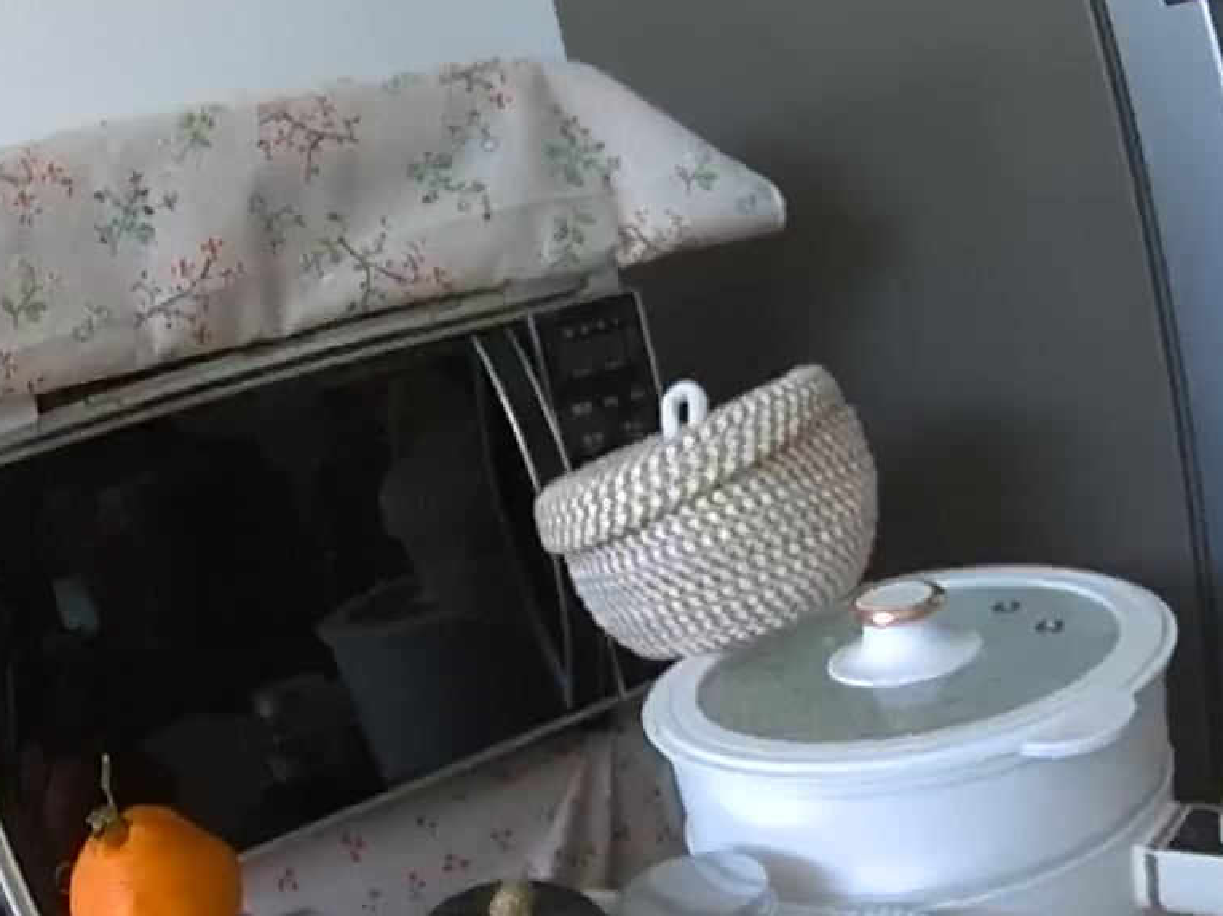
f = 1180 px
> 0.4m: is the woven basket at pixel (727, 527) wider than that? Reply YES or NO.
NO.
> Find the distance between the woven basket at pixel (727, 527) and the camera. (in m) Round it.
0.54m.
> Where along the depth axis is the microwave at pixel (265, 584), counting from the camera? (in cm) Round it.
61cm.
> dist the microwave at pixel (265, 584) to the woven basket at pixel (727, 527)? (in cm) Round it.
26cm.
